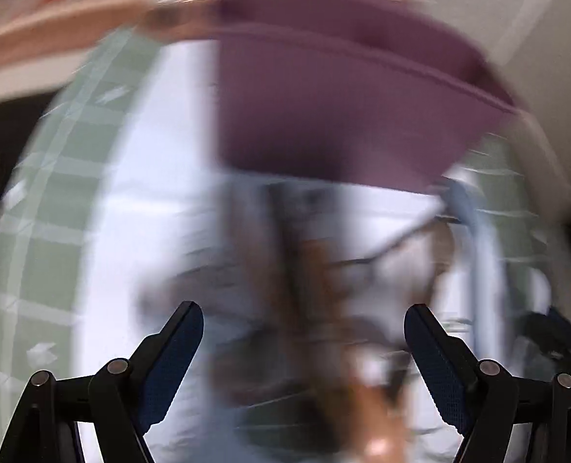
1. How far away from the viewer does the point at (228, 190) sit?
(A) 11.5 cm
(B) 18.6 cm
(B) 18.6 cm
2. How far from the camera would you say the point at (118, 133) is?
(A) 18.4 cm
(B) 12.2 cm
(A) 18.4 cm
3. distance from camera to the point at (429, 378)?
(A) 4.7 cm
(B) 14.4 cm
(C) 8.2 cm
(C) 8.2 cm
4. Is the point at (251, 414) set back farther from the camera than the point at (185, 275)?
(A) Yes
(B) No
(B) No
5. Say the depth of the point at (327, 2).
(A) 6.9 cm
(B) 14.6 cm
(B) 14.6 cm
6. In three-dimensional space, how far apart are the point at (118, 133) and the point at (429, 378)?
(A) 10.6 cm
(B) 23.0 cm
(B) 23.0 cm
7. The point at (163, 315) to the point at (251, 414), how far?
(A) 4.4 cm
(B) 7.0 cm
(B) 7.0 cm
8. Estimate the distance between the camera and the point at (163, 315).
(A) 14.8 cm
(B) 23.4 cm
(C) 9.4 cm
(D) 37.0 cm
(A) 14.8 cm
